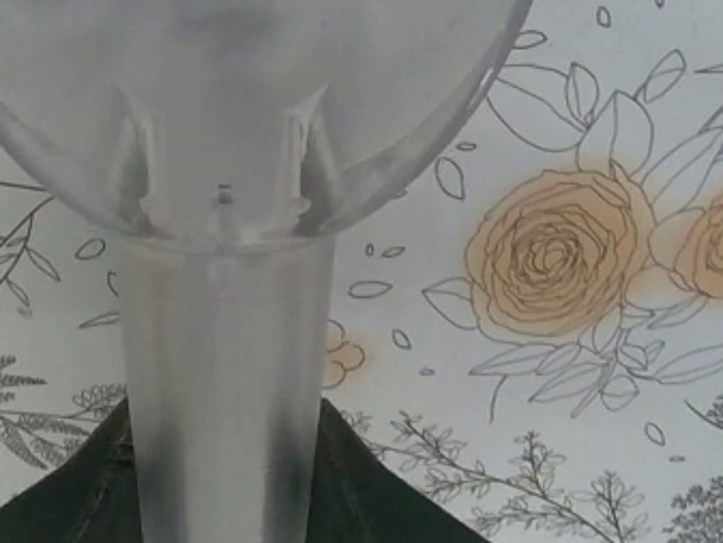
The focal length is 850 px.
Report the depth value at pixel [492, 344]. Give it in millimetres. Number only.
190
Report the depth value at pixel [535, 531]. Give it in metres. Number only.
0.220
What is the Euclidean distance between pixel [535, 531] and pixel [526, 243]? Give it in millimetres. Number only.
83
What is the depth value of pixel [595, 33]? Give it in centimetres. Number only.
16.2
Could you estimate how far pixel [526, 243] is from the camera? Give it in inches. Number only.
7.1
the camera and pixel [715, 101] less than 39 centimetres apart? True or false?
true
